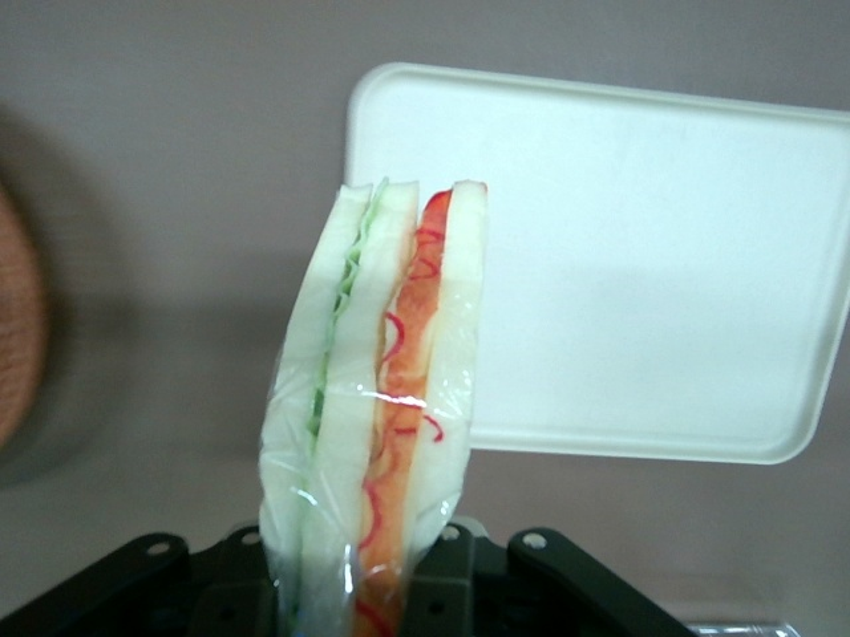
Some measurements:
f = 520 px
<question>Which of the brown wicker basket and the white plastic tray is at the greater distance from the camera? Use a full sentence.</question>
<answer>Between the brown wicker basket and the white plastic tray, the more distant from the lens is the white plastic tray.</answer>
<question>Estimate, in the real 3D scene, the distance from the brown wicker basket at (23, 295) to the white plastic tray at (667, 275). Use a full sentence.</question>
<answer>The real-world distance between the brown wicker basket at (23, 295) and the white plastic tray at (667, 275) is approximately 0.430 m.</answer>
